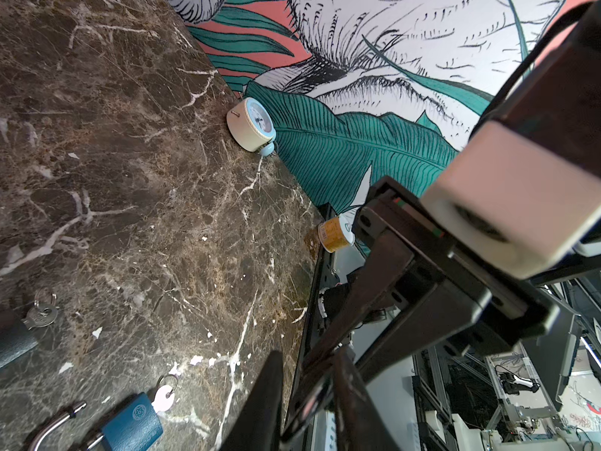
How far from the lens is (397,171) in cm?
64.4

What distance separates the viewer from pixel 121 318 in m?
0.244

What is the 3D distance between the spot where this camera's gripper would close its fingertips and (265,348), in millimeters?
300

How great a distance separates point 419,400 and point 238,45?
1021 mm

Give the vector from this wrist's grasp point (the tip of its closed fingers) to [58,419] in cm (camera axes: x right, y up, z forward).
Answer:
(-17.3, -8.2, 9.2)

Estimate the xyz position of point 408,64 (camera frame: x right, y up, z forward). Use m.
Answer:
(0.224, 0.311, 0.509)

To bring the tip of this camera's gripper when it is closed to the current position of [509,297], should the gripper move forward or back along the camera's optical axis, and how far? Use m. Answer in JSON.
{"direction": "forward", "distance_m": 0.024}

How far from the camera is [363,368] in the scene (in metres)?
0.117

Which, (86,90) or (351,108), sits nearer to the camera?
(86,90)

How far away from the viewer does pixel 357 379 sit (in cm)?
7.7

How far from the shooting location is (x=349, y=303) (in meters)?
0.127

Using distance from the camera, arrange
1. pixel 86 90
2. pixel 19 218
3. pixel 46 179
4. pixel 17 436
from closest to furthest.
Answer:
pixel 17 436 → pixel 19 218 → pixel 46 179 → pixel 86 90

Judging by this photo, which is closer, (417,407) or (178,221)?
(178,221)

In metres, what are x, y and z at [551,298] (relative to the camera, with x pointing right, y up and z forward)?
(0.115, -0.031, 0.115)

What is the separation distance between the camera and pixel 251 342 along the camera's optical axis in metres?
0.351

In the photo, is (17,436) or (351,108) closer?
(17,436)

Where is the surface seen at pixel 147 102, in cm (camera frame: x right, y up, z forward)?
(-21.3, 16.0, 35.2)

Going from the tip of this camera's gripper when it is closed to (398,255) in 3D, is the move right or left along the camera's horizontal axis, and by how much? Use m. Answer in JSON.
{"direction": "right", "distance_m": 0.048}

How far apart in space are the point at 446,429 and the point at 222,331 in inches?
35.60

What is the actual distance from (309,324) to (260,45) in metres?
0.553

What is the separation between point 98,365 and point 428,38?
2.190 feet

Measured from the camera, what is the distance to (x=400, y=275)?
4.90 inches

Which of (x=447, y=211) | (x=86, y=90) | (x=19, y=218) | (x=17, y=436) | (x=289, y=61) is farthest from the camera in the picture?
(x=289, y=61)

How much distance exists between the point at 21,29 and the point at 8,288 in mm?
249

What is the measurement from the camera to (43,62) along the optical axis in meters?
0.263

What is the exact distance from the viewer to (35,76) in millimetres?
254

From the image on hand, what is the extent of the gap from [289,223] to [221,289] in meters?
0.226
